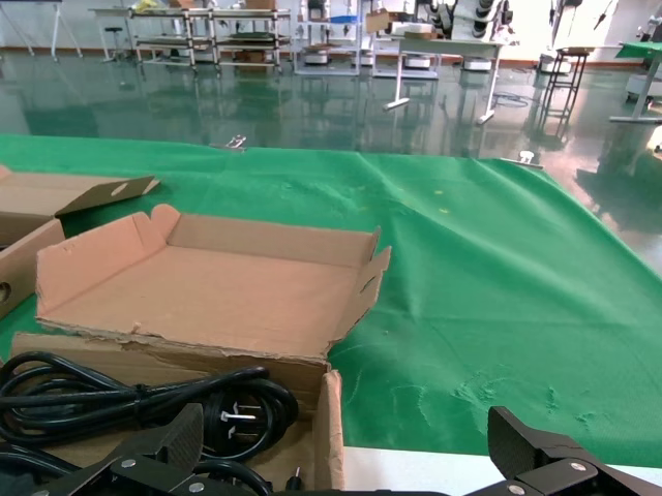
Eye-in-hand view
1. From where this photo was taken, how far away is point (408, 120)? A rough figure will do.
about 317 centimeters
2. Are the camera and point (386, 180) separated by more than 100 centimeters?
no
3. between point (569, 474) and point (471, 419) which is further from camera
point (471, 419)
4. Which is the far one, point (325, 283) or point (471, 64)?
point (471, 64)
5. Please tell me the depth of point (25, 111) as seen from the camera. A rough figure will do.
about 336 centimeters
